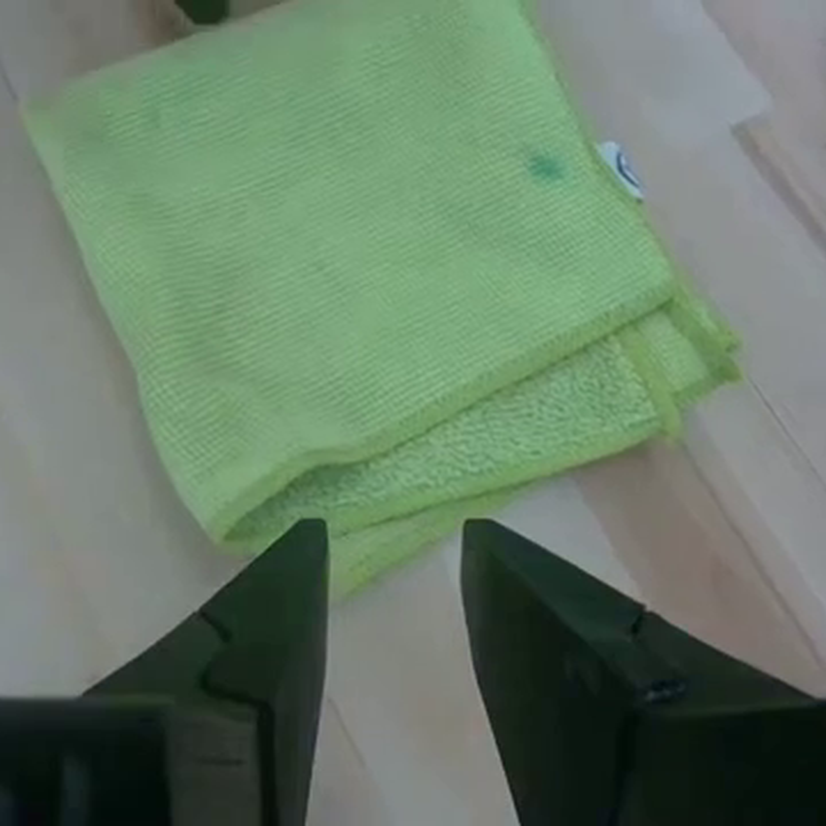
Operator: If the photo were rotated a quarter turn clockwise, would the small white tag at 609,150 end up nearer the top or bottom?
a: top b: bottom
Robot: b
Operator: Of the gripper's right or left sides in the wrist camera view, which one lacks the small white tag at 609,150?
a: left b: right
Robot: a
